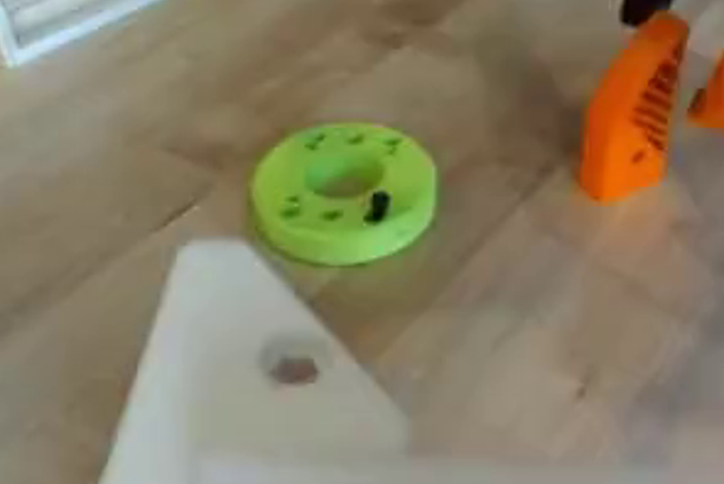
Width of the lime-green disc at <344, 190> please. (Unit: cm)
The physical width of the lime-green disc at <344, 190> comes out to 8.8cm.
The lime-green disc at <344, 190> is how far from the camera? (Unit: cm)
From the viewpoint of this photo, the lime-green disc at <344, 190> is 44.7cm away.
